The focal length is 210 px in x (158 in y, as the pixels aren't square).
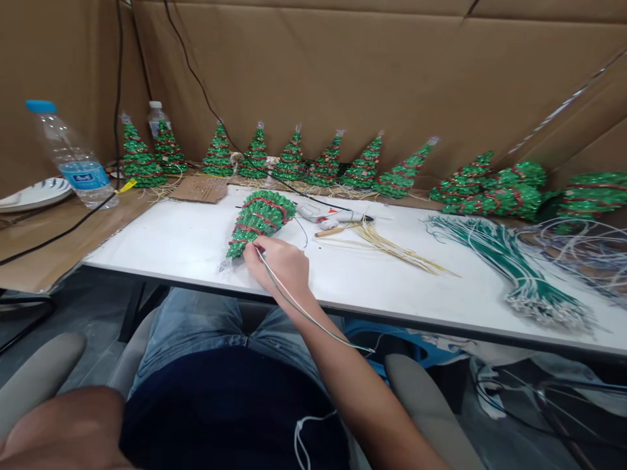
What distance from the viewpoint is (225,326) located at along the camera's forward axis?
428 millimetres

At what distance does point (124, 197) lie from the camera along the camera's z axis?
13.97 inches

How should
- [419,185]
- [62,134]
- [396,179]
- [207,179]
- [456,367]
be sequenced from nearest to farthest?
[62,134] < [207,179] < [396,179] < [419,185] < [456,367]

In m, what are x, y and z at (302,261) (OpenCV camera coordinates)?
(-0.016, 0.046, 0.277)

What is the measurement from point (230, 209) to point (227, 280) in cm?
23.3

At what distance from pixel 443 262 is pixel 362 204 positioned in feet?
0.752

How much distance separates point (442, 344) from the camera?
21.55 inches

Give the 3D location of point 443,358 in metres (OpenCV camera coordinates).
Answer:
(0.345, 0.466, 0.732)

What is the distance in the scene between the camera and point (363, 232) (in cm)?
46.9

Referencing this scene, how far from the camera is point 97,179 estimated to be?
266 millimetres

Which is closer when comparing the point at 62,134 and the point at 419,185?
the point at 62,134

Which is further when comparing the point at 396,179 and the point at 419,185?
the point at 419,185

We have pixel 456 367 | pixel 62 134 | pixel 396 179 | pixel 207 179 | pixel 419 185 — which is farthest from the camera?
pixel 456 367

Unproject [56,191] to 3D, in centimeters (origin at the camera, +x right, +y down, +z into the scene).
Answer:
(-54.0, -12.5, 29.9)

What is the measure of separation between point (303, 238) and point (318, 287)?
0.128m

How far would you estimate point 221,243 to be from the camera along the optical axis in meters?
0.337

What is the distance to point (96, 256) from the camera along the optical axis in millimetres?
229

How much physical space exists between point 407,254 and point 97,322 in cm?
119.1

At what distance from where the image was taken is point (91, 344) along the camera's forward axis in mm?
595

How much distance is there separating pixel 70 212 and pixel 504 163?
1.083m

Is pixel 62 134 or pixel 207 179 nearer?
pixel 62 134

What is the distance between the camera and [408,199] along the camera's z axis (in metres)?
0.697

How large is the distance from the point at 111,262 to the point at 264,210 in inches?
10.16
